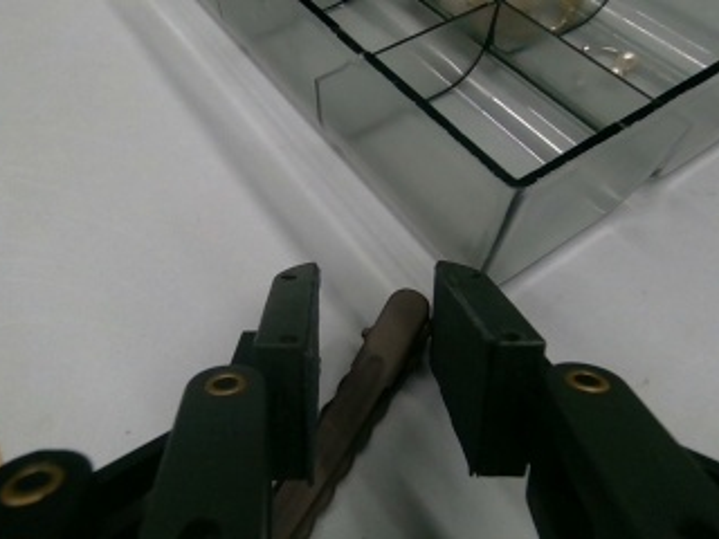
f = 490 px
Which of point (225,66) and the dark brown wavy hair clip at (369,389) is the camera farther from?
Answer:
Probably point (225,66).
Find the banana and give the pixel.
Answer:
I don't see a banana.
